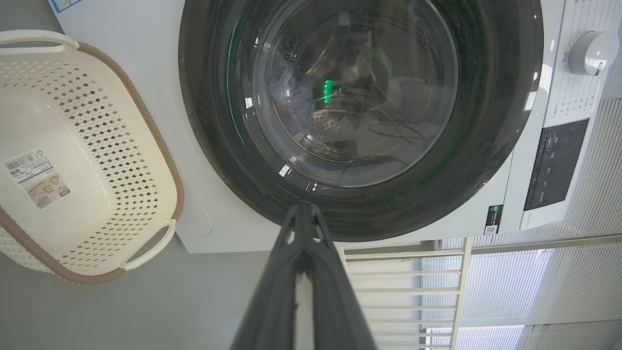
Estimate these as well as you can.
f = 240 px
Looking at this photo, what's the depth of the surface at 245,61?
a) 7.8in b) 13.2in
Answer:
b)
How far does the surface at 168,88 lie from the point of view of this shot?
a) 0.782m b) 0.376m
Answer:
b)
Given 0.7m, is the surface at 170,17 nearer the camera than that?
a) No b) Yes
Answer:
b)
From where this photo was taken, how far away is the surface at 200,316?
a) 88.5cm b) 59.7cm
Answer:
b)
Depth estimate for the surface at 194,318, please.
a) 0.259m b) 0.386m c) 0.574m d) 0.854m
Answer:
c)
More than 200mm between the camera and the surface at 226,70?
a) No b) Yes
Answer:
b)
